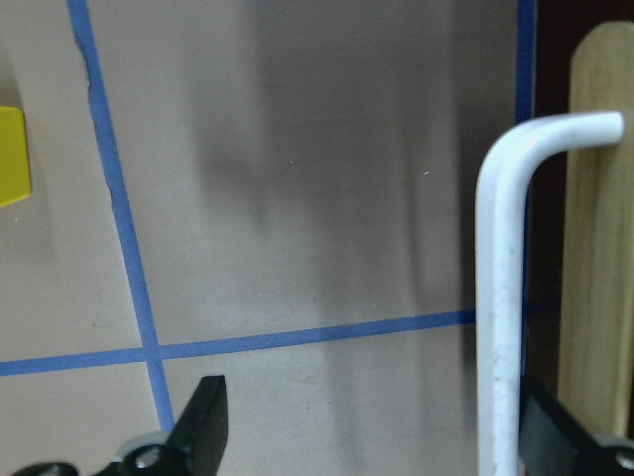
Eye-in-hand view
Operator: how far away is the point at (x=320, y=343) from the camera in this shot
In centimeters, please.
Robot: 30.4 centimeters
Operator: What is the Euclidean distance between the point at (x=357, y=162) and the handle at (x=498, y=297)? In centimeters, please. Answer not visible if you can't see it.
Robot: 14.5 centimeters
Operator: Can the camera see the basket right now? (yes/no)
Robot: no
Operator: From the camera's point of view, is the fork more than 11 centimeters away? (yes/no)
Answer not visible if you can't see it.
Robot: not visible
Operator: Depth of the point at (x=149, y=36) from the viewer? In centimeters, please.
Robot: 24.6 centimeters
